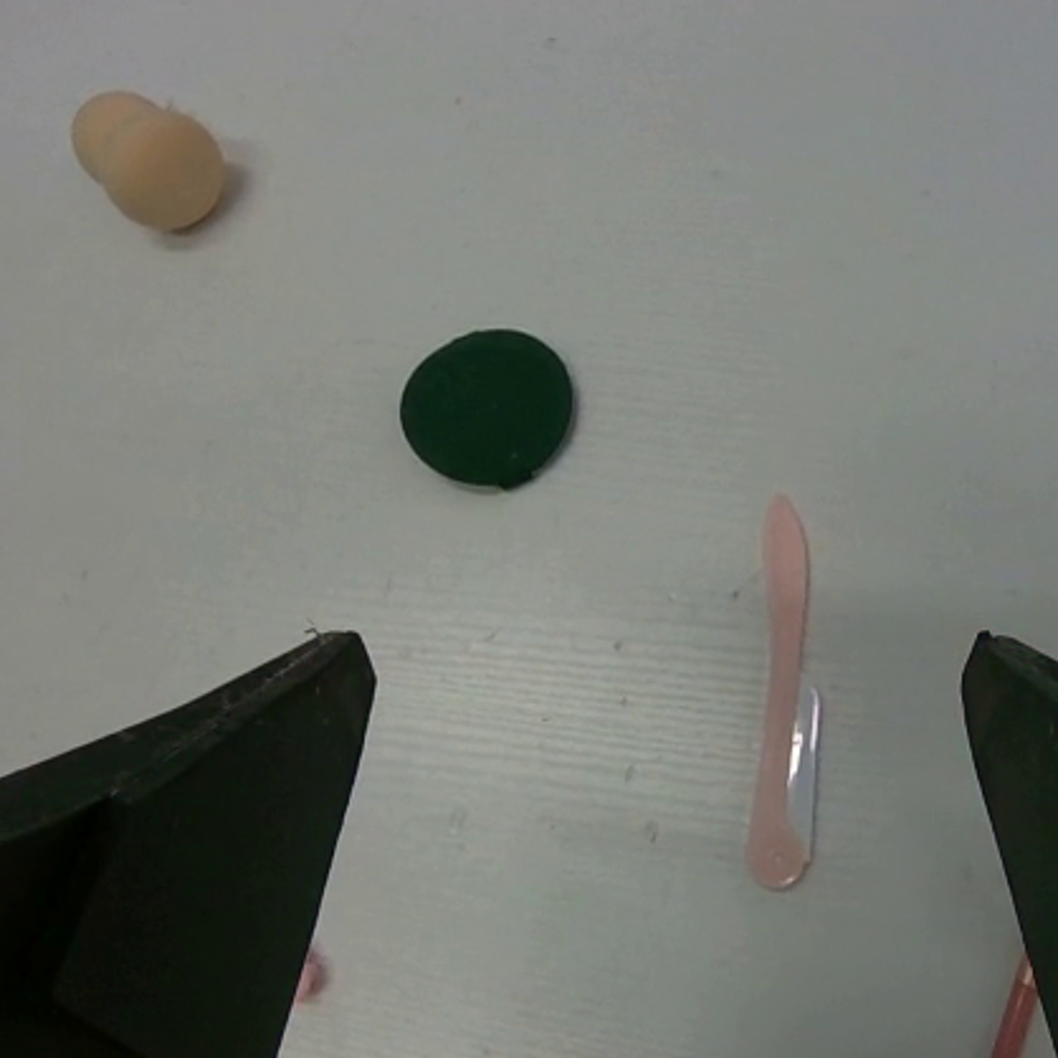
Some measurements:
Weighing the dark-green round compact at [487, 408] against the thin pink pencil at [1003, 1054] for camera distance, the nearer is the thin pink pencil.
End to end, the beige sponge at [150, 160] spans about 5 centimetres.
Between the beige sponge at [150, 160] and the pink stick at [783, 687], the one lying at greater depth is the beige sponge.
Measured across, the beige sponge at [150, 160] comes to 4 centimetres.
